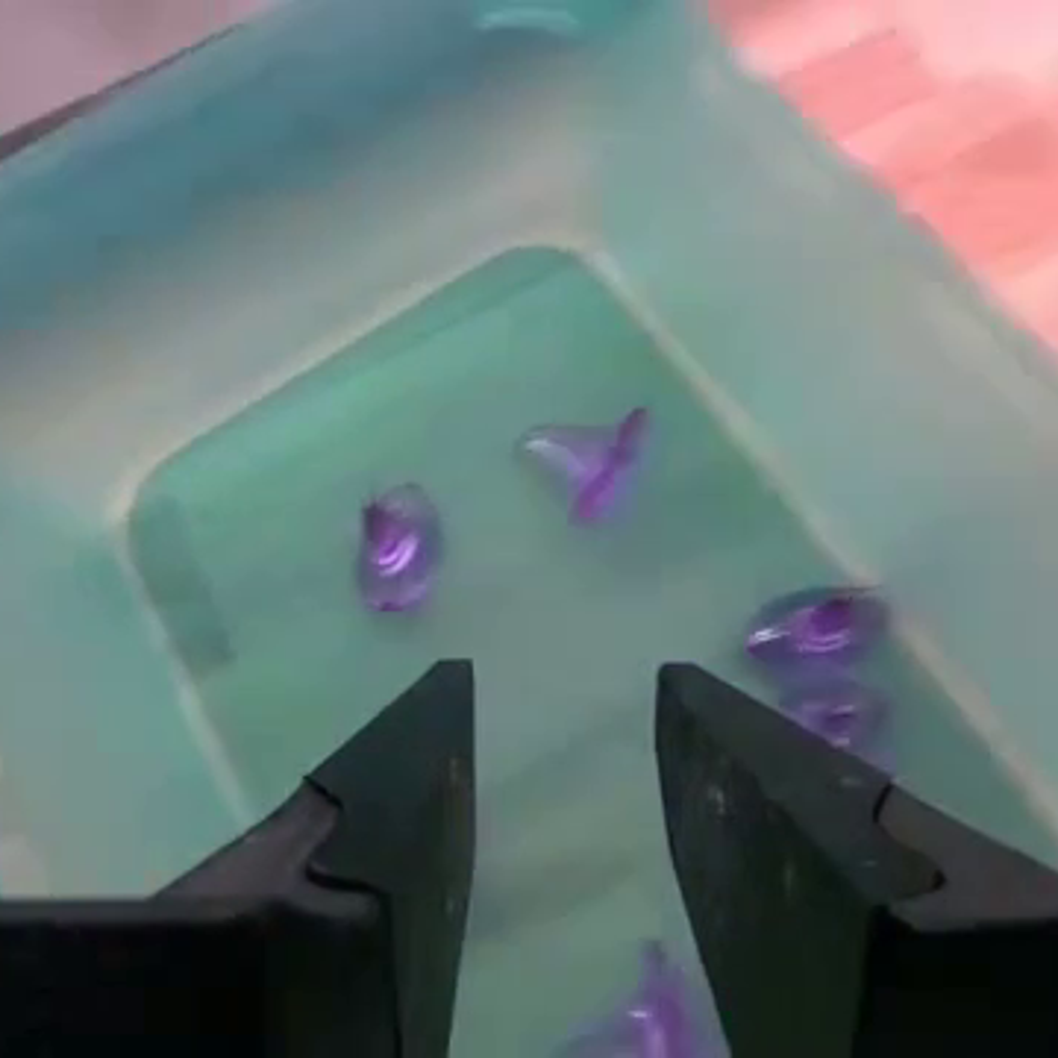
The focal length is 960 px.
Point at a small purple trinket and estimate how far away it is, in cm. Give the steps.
Position in the image: (586, 454)
Endpoints: (584, 427), (599, 514)
Apparent span = sqrt((599 - 584)^2 + (514 - 427)^2) = 88 px
Actual span ≈ 1.7 cm
Depth = focal length * actual span / apparent span = 960 * 1.7 / 88 = 18.5 cm
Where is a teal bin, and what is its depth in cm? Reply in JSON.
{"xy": [445, 221], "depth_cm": 19.2}
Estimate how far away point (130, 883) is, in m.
0.141
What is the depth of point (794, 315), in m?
0.178
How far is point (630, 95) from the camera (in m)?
0.200
